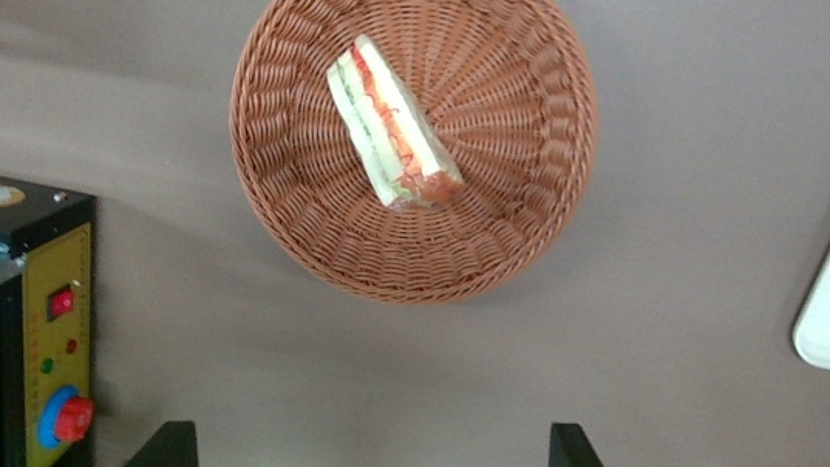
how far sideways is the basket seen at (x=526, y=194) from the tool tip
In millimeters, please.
105 millimeters right, more or less.
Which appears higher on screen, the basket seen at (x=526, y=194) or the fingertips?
In the frame, the basket seen at (x=526, y=194) appears higher than the fingertips.
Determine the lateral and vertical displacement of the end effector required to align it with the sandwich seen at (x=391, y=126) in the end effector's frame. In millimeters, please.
Shift 9 millimeters left and 88 millimeters up.
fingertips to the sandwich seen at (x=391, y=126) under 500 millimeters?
Yes.
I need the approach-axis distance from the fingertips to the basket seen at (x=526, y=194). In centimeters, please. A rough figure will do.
Around 37 centimeters forward.
